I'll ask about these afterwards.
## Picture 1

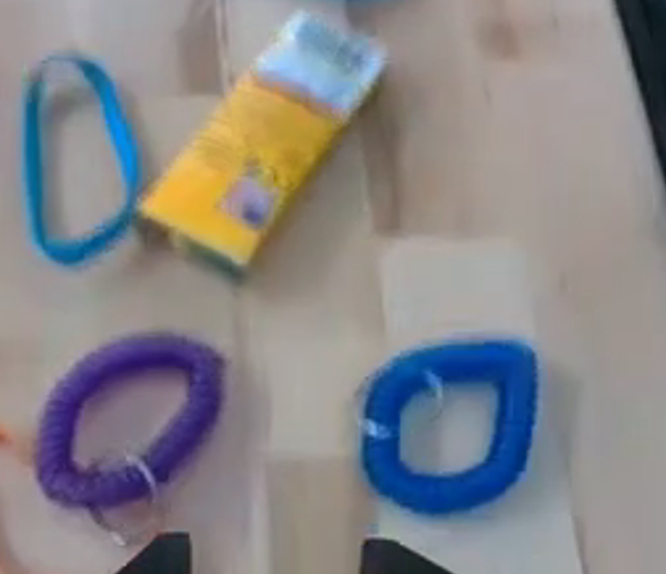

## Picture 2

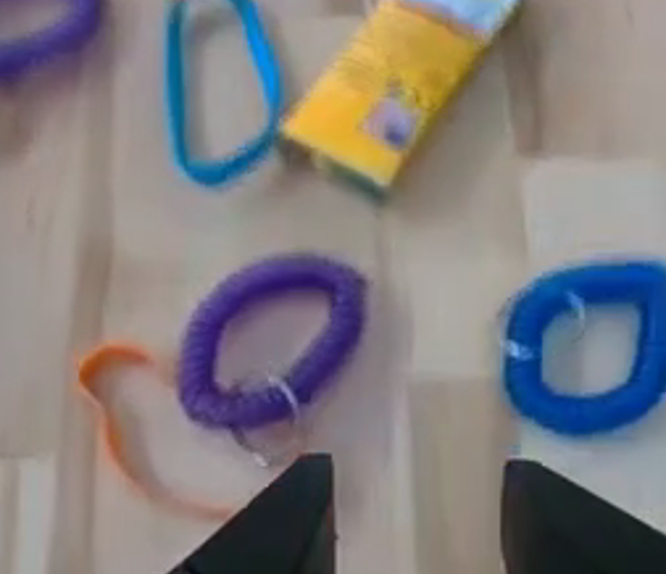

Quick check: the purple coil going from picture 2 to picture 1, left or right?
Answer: left
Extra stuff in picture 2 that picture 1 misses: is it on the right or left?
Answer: left
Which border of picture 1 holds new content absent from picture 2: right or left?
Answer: right
